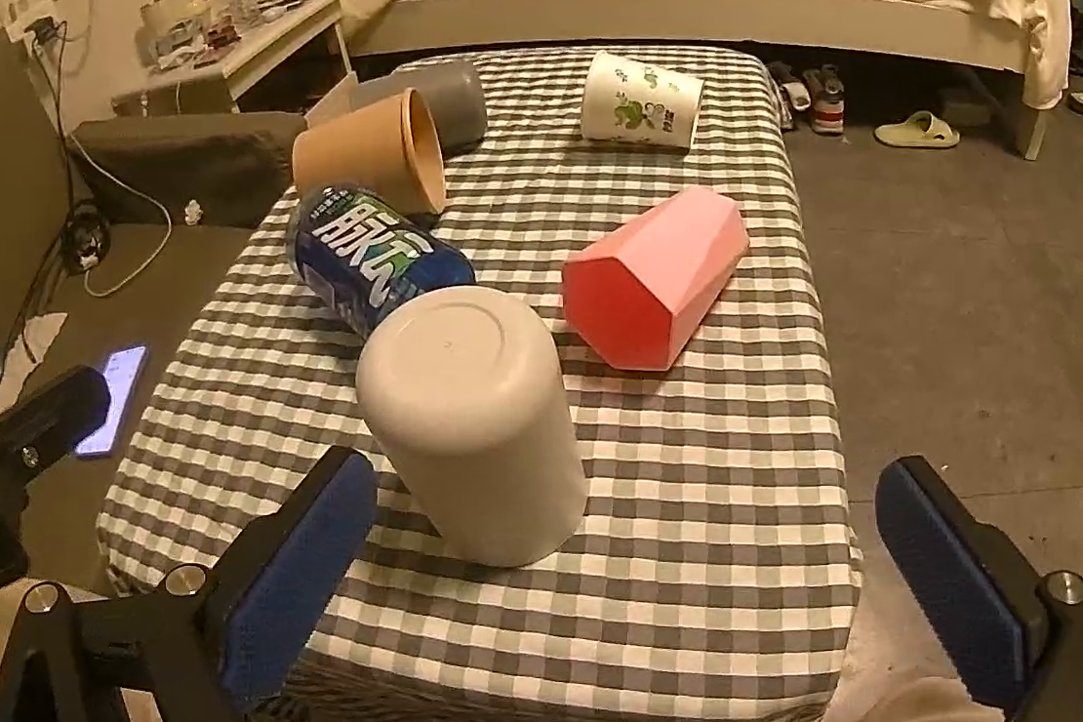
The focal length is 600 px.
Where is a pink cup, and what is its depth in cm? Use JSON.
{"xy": [655, 280], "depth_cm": 25.6}
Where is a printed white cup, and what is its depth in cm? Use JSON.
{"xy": [640, 104], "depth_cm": 40.5}
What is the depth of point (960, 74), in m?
1.574
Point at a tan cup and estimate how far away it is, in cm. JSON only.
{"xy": [372, 158], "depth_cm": 33.8}
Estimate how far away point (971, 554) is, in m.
0.071
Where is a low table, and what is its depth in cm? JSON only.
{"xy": [728, 563], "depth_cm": 21.8}
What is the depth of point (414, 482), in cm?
18.3
